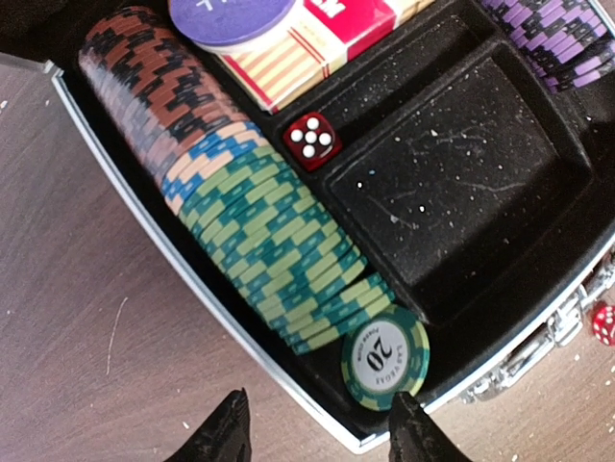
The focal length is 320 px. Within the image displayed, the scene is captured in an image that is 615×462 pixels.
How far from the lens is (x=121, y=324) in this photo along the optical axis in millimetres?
144

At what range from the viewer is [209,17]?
0.09m

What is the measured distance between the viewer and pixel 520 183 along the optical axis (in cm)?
11.7

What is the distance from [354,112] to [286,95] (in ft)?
0.10

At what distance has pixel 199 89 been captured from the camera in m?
0.09

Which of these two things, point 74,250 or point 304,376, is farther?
point 74,250

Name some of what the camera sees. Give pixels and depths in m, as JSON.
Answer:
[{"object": "red die", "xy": [311, 141], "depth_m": 0.106}, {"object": "case", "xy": [481, 182], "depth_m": 0.119}]

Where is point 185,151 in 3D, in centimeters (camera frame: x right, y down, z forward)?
(-3.7, -2.5, 8.6)

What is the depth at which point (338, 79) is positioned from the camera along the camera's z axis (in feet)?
0.35

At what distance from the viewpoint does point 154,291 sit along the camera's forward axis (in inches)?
5.51

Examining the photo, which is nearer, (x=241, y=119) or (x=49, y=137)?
(x=241, y=119)

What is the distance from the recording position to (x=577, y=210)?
0.330 feet

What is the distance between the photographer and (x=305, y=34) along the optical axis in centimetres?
9.6

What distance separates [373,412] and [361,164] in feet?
0.31

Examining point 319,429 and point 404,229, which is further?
point 319,429

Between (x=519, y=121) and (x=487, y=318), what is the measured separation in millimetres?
83

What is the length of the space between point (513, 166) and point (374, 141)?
6.3cm

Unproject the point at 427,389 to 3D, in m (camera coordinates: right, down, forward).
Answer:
(0.039, 0.052, 0.101)
